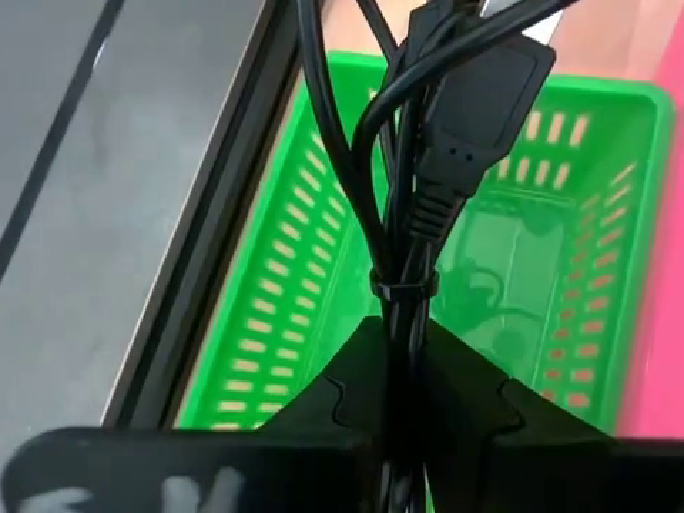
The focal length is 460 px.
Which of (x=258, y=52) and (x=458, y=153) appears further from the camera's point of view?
(x=258, y=52)

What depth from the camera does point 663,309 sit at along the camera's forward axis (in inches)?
6.52

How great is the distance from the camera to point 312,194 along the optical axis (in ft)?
0.573

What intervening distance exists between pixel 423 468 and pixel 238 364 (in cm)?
8.4

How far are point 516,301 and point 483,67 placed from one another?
0.377 feet

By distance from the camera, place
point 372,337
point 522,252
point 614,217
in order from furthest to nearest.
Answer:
point 522,252 > point 614,217 > point 372,337

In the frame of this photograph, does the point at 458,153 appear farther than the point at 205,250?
No

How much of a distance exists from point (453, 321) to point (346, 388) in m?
0.119

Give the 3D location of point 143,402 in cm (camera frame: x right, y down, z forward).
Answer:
(-8.3, 6.1, 19.2)

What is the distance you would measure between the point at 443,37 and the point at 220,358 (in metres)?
0.111

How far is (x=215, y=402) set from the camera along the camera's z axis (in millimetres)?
146

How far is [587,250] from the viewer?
0.155 metres

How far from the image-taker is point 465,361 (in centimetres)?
8.1

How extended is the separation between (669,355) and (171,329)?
19.2 centimetres

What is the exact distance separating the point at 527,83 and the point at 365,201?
0.118 feet

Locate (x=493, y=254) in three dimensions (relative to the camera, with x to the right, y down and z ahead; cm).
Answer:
(6.0, -0.1, 18.3)

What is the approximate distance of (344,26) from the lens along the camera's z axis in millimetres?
233

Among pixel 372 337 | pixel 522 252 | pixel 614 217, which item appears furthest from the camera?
pixel 522 252

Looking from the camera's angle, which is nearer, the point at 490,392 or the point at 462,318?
the point at 490,392

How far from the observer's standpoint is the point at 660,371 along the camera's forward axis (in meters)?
0.160

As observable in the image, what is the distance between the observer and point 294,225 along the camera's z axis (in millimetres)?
168

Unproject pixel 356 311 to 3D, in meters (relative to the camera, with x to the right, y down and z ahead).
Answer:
(0.006, 0.023, 0.189)

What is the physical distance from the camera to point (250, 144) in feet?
0.693
